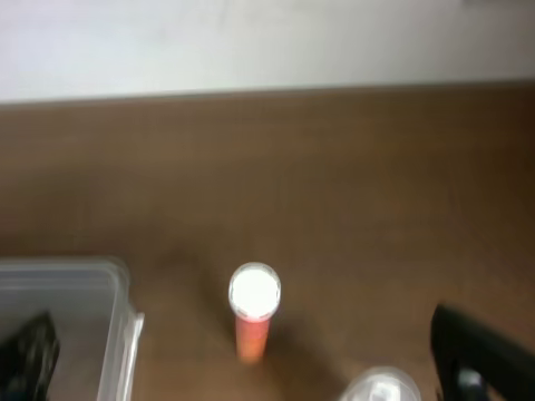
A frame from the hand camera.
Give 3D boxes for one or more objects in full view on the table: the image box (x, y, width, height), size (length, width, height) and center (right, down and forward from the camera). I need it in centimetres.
1. red bottle with white cap: [228, 263, 53, 100], [10.6, 3.3, 13.9], [-0.7, 7.4, 31.9] cm

